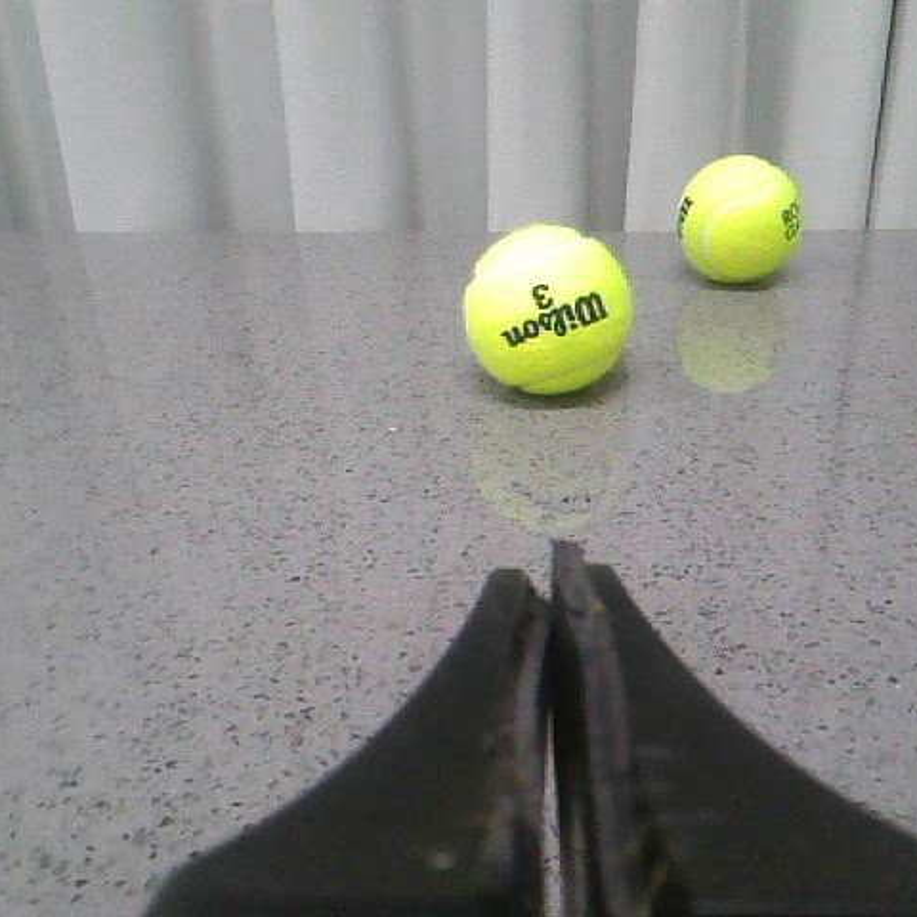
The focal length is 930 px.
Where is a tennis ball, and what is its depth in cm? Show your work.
Position in the image: (547, 300)
Opposite edges: (548, 226), (548, 394)
Size in the image = 394 − 226 = 168 px
Physical size ≈ 6.7 cm
Distance from the camera = focal length × physical size ÷ size in the image = 930 × 6.7 ÷ 168 = 37.1 cm
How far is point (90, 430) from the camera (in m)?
0.376
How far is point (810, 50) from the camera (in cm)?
60.1
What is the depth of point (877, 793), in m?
0.196
